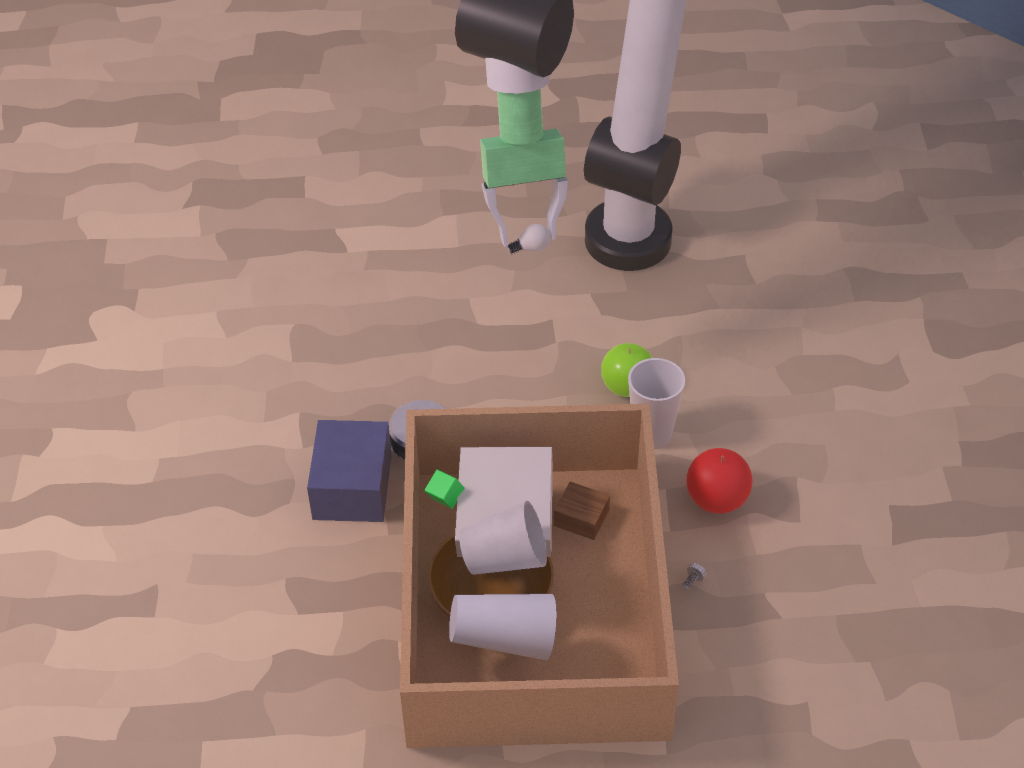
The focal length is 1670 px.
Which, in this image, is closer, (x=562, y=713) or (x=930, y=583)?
(x=562, y=713)

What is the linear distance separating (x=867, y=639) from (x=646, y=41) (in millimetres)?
808

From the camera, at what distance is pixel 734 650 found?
1.969 metres

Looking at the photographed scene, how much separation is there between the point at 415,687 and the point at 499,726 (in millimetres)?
118

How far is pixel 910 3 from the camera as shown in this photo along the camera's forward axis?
280.2cm

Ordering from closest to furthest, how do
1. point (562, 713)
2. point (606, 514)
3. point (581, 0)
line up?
point (562, 713) < point (606, 514) < point (581, 0)

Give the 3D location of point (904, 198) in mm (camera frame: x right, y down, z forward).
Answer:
(583, -275, 2484)

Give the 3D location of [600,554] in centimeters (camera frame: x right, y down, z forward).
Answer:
(10.9, 21.0, 205.8)

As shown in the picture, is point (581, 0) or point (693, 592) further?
point (581, 0)

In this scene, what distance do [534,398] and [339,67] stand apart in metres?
0.775

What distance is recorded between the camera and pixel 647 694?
1814 millimetres

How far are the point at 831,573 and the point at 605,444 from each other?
1.049ft

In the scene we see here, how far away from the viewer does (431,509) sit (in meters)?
2.107

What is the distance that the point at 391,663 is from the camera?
1962 mm

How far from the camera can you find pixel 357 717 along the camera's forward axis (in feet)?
6.281

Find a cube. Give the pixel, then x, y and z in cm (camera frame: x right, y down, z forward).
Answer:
(444, 489), at (-8.0, 12.5, 199.0)

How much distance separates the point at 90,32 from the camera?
2773 mm

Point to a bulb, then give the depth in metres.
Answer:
(531, 239), 2.034 metres

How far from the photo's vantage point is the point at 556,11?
1.870 m
